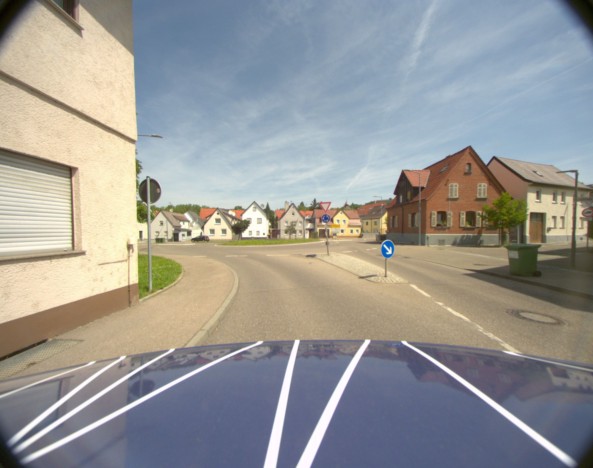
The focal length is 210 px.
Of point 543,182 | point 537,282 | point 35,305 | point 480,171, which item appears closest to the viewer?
point 35,305

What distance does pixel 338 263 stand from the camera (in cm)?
1133

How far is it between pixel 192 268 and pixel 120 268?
6.36m

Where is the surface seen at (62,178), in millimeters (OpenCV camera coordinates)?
(-3409, -845, 3020)

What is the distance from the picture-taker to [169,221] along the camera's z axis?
4690 centimetres

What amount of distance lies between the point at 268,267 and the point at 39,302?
8164 millimetres

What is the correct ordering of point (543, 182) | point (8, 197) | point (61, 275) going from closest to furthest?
point (8, 197) → point (61, 275) → point (543, 182)

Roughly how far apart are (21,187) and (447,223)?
84.2 feet

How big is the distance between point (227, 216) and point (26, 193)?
4842 centimetres

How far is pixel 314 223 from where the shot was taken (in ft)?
184

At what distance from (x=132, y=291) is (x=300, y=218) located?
47652 mm

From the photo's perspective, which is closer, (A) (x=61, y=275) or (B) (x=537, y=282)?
(A) (x=61, y=275)

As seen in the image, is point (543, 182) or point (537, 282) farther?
point (543, 182)

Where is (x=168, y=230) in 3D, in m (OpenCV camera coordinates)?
(-29.18, -1.29, 46.94)

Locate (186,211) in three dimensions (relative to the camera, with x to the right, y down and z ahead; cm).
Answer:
(-3095, -689, 5783)

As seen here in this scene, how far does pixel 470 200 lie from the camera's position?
20.5 m

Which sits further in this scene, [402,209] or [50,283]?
[402,209]

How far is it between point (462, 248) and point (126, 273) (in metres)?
25.6

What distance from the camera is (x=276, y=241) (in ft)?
85.9

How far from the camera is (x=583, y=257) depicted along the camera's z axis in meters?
13.2

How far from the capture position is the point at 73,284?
3.10 meters

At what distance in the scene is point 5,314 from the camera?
2.40 m

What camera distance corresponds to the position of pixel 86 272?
3280 mm
